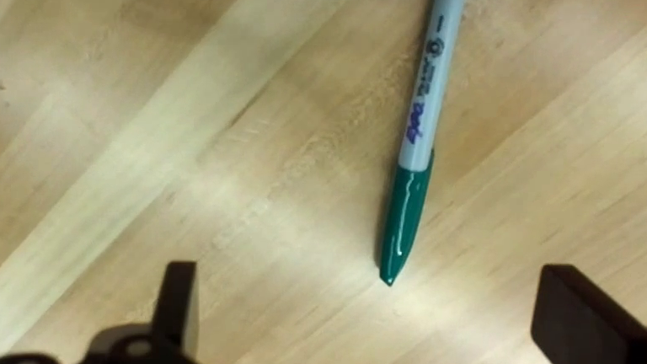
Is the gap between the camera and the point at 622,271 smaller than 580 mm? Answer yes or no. yes
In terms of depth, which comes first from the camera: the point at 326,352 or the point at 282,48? the point at 282,48
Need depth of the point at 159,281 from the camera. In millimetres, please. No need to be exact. approx. 244 mm
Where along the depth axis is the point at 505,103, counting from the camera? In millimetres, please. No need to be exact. approx. 227 mm
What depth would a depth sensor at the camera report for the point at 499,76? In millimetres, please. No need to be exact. approx. 223 mm
